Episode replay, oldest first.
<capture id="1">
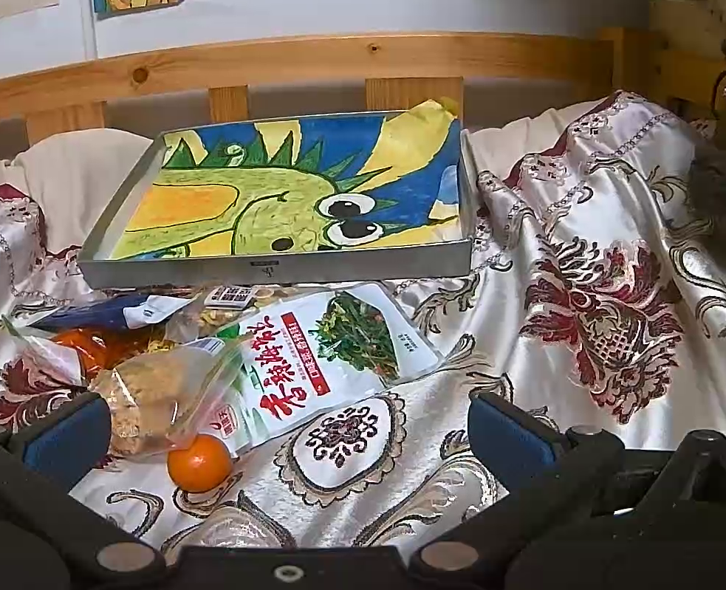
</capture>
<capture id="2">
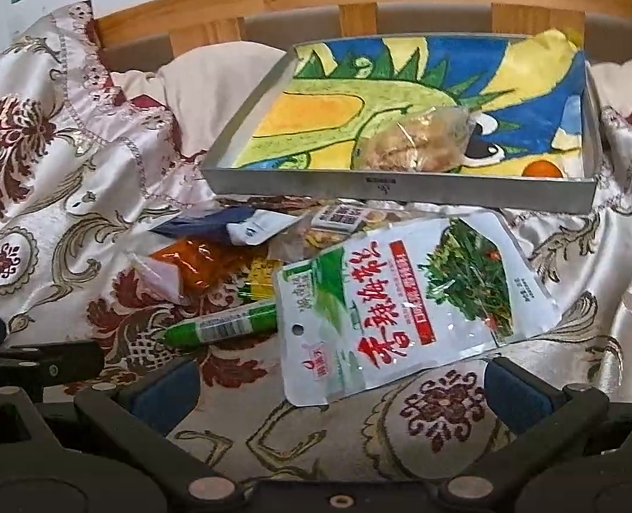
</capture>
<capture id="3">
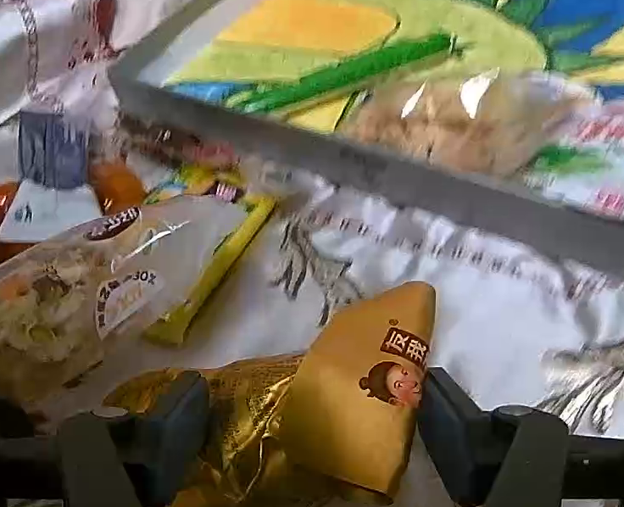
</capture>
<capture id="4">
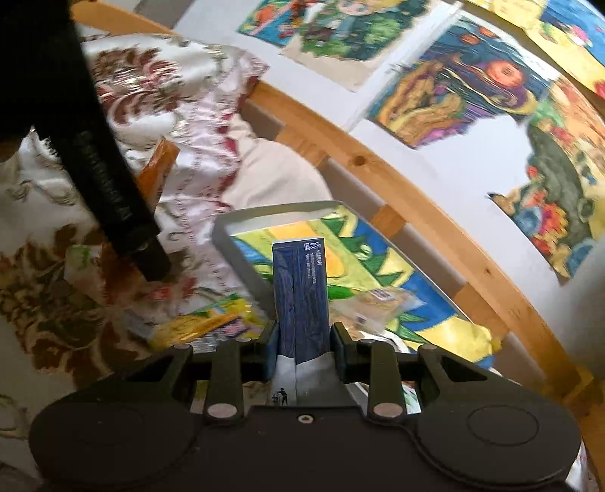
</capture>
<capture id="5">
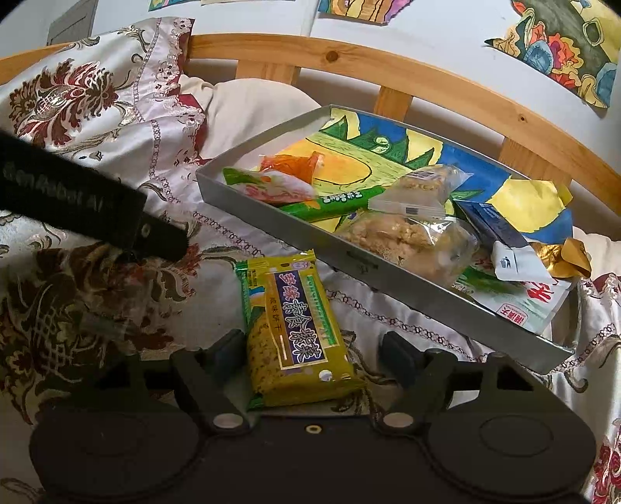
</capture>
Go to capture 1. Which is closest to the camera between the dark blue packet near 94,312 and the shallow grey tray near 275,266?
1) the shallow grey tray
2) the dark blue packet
2) the dark blue packet

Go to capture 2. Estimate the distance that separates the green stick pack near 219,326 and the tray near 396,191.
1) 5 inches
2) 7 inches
2) 7 inches

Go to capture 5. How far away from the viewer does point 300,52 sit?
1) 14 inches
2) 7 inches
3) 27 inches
1) 14 inches

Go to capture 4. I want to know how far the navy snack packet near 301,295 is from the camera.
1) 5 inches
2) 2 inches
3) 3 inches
1) 5 inches

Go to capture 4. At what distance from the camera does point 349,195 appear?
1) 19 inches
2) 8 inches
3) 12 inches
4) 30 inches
1) 19 inches

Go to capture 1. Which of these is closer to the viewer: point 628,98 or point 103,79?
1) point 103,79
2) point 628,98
2) point 628,98

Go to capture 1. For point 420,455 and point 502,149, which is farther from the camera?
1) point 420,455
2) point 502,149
2) point 502,149

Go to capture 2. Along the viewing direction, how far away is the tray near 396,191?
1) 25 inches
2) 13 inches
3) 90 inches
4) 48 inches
2) 13 inches

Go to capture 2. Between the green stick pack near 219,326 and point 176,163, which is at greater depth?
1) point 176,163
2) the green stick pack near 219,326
1) point 176,163

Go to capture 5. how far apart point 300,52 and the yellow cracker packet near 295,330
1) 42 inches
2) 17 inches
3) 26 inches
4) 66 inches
2) 17 inches

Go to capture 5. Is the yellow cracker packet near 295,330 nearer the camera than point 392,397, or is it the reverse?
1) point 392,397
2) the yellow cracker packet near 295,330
1) point 392,397

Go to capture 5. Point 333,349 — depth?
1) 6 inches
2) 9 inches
1) 6 inches

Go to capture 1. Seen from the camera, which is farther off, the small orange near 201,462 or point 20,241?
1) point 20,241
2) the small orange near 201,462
1) point 20,241

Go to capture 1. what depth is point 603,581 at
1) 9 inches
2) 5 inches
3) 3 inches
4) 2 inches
4) 2 inches

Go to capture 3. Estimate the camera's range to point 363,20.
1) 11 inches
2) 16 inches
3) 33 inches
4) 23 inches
2) 16 inches

